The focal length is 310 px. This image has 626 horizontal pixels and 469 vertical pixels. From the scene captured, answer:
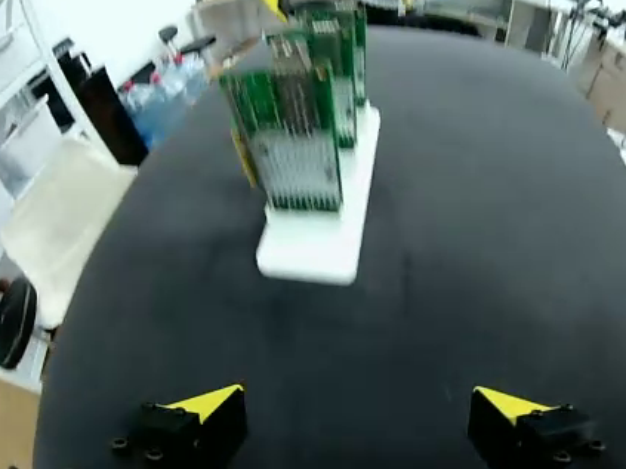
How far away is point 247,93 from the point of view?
0.519ft

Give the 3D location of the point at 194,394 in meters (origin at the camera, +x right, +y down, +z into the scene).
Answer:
(-0.092, 0.113, 0.197)

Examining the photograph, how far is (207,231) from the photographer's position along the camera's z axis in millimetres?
287

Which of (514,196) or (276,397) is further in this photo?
(514,196)

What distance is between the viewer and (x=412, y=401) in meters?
0.173

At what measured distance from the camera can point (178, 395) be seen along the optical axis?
197mm

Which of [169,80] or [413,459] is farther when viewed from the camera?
[169,80]

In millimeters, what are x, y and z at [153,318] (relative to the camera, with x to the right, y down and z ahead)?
(-142, 68, 240)

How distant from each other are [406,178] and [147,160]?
343 millimetres

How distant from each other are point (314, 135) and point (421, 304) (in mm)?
139

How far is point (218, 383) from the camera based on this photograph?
20.0 cm

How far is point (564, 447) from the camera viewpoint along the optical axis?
46 millimetres

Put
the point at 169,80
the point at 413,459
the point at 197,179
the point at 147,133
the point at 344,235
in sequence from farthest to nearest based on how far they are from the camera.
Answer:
the point at 147,133 > the point at 169,80 > the point at 197,179 > the point at 344,235 > the point at 413,459

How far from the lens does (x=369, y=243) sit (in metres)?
0.251

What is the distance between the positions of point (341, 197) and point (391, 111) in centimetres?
21.3

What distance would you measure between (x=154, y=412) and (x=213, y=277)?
0.621ft

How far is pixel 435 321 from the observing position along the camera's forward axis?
203 millimetres

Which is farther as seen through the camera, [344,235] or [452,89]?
[452,89]

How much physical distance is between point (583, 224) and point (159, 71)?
225.2 cm

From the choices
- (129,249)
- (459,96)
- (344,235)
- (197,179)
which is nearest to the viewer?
(344,235)

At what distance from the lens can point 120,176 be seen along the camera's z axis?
35.65 inches

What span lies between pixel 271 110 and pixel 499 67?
20.72 inches

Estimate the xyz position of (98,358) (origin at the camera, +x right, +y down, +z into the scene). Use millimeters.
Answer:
(-206, 104, 224)
